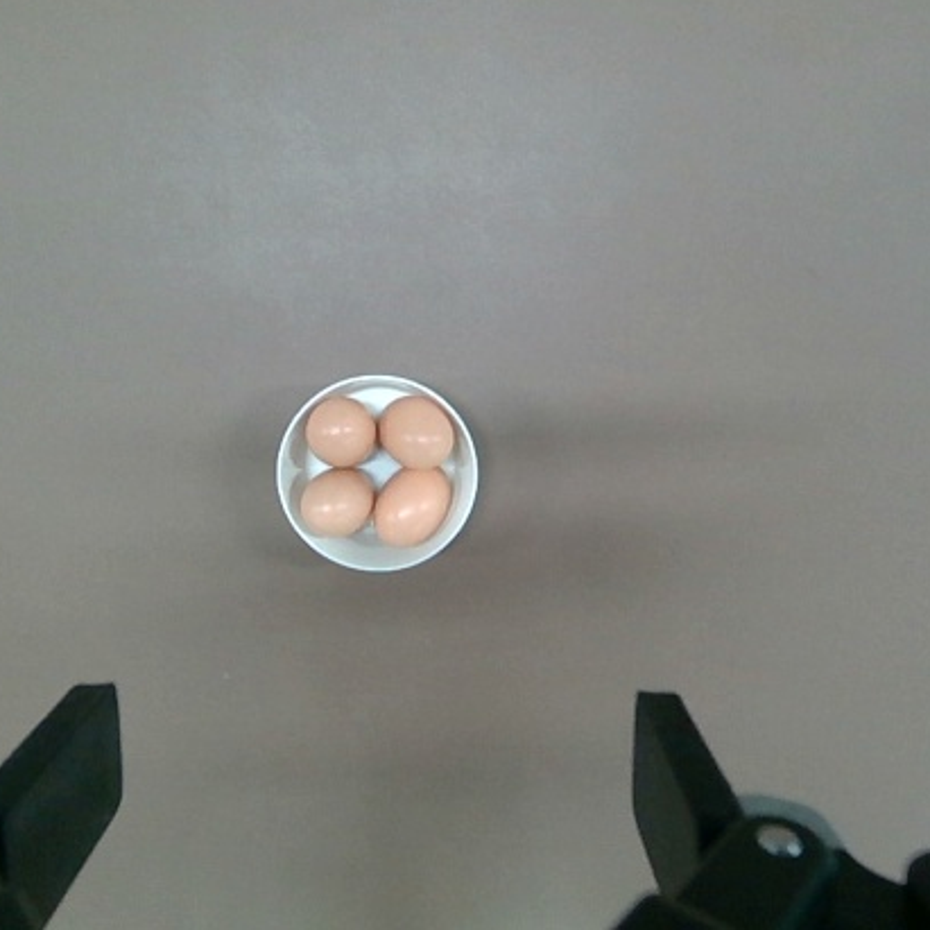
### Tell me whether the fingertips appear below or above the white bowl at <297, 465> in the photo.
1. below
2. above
1. below

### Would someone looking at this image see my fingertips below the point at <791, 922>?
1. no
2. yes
1. no

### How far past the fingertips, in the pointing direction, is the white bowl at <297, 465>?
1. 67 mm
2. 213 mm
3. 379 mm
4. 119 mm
3. 379 mm

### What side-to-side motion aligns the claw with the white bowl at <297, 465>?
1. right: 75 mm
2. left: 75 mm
2. left: 75 mm

